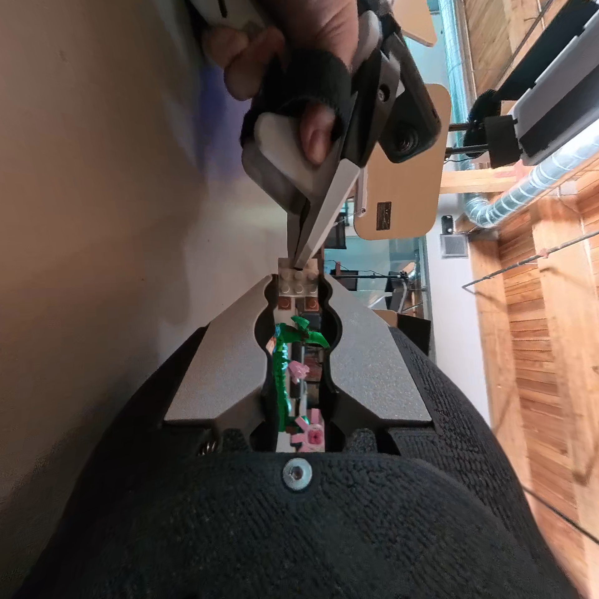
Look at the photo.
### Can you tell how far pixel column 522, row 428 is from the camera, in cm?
342.0

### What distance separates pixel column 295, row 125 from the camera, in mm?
133

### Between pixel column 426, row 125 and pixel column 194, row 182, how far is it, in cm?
18.2

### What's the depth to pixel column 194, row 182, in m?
0.132

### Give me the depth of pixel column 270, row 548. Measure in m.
0.041

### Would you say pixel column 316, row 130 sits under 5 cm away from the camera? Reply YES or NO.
NO

